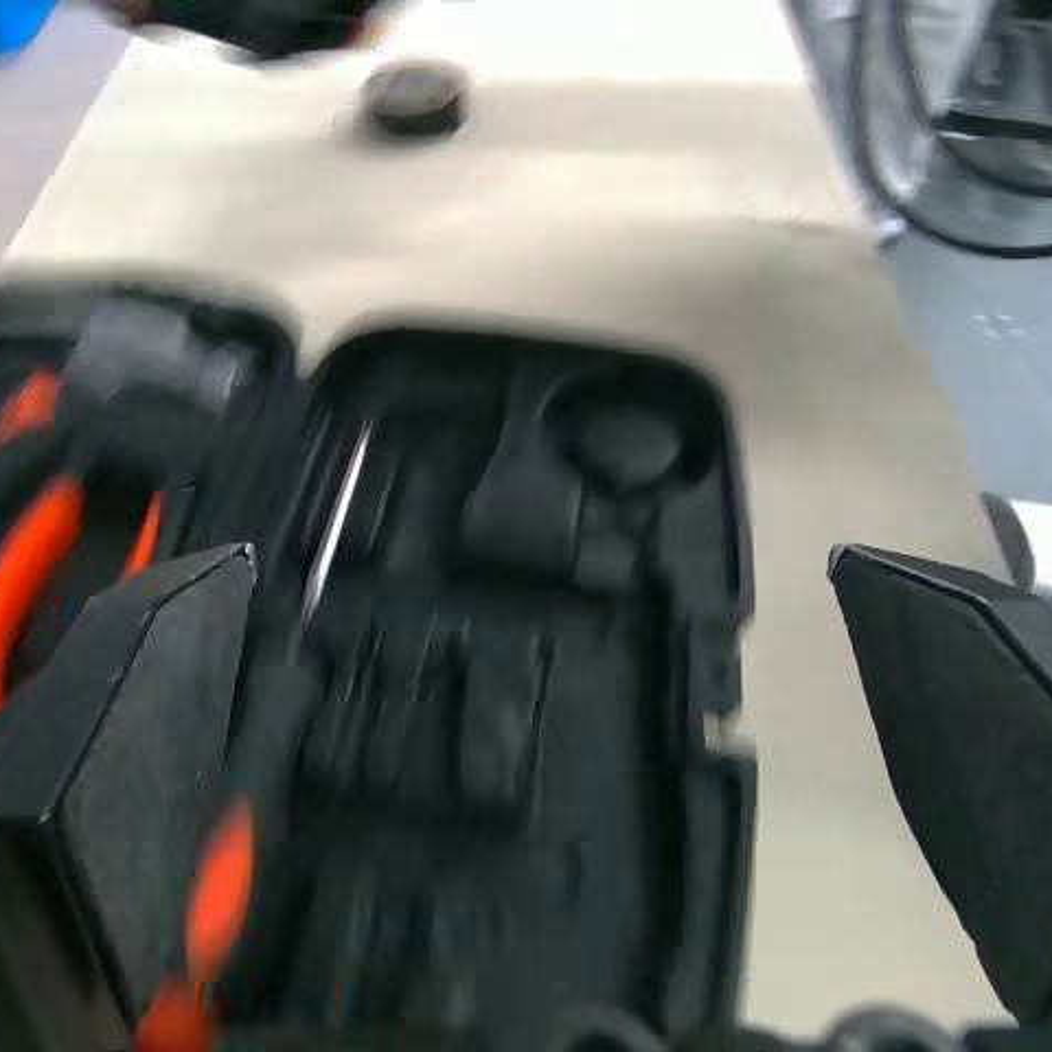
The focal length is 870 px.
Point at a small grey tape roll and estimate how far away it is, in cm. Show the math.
Location: (413, 99)
Endpoints: (362, 100), (465, 100)
Apparent size = 465 - 362 = 103 px
Real size: about 5.2 cm
Depth = focal length * real size / apparent size = 870 * 5.2 / 103 = 43.9 cm
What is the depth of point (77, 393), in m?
0.277
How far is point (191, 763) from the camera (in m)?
0.082
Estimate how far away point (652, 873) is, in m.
0.201
